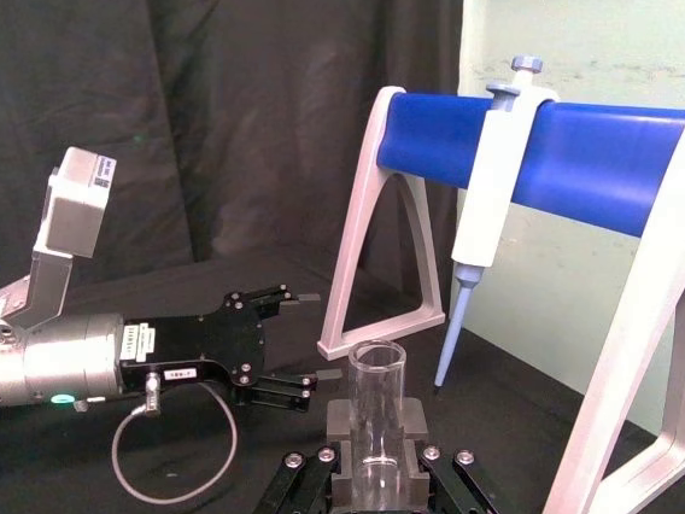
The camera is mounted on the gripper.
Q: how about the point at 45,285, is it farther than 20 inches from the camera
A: No.
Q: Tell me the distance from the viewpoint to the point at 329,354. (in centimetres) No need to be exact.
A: 51 centimetres.
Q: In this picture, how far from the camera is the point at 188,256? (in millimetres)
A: 755 millimetres.
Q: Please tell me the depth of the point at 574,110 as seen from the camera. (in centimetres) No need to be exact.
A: 30 centimetres.
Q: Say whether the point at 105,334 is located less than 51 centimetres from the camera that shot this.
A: Yes.
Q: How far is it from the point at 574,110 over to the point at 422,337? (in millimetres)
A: 327 millimetres.
